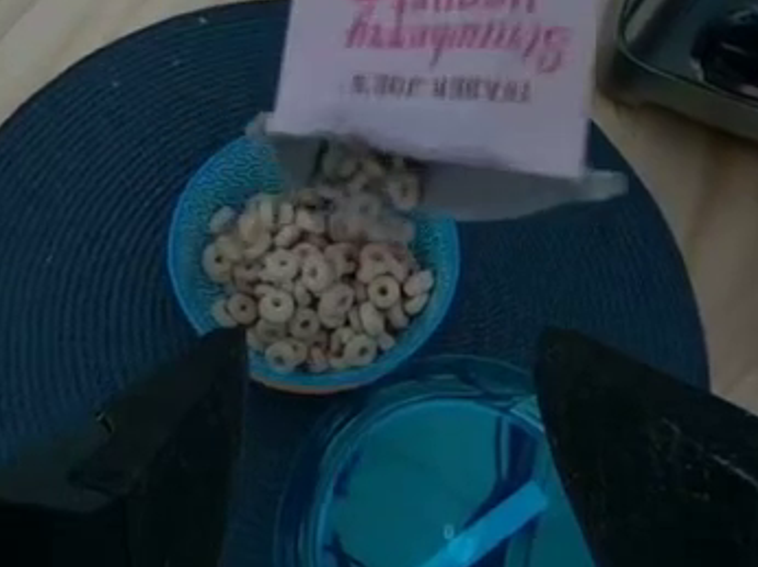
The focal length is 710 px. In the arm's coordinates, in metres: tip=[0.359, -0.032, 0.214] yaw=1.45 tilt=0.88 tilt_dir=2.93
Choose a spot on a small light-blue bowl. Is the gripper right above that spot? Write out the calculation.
Small light-blue bowl: pixel (237, 174)
Where the gripper would land: (305, 543)
Offset right in the image ≈ -0.038 m
Offset up in the image ≈ 0.146 m
Image right, in the arm's axes = (cos(yaw), sin(yaw)) = (cos(1.45), sin(1.45)) = (0.121, 0.993)
Image up, in the arm's axes = (-sin(yaw), cos(yaw)) = (-0.993, 0.121)
Move = offset right × image right + offset up × image up = -0.038 × (0.121, 0.993) + 0.146 × (-0.993, 0.121) = (-0.150, -0.020) m
Goal = tip + move = (0.359, -0.032) + (-0.150, -0.020) = (0.209, -0.052) m
Distance to move = √((-0.150)² + (-0.020)²) = 0.151 m
Lined up (within 0.02 m)? 0.151 ≥ 0.02, so no
